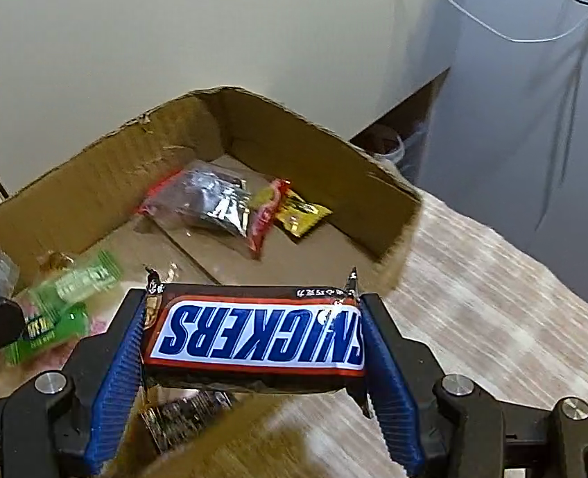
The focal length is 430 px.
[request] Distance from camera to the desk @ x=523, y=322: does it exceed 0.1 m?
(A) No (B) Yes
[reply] B
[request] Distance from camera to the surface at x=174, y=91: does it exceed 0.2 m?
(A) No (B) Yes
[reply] B
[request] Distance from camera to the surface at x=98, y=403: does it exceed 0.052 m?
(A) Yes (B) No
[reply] A
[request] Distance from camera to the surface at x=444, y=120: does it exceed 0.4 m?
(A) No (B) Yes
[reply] B
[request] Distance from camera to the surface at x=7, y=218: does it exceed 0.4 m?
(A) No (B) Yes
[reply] A
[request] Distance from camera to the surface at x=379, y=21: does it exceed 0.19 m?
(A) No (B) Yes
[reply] B
